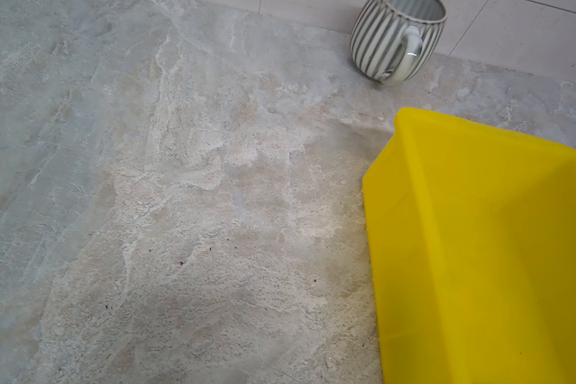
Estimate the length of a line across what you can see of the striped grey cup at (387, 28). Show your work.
Real size ≈ 9.2 cm
Edges: (359, 13), (432, 52)
Size in pixels = √((432 - 359)² + (52 - 13)²) = 83 px
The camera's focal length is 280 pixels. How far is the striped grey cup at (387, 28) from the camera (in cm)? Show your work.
Depth = focal length · real size / size in pixels = 280 · 9.2 / 83 = 31.0 cm
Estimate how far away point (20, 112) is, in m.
0.248
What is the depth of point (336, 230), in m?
0.248
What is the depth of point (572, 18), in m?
0.411
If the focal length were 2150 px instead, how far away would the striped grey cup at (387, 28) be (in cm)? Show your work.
Depth = focal length · real size / size in pixels = 2150 · 9.2 / 83 = 238.3 cm
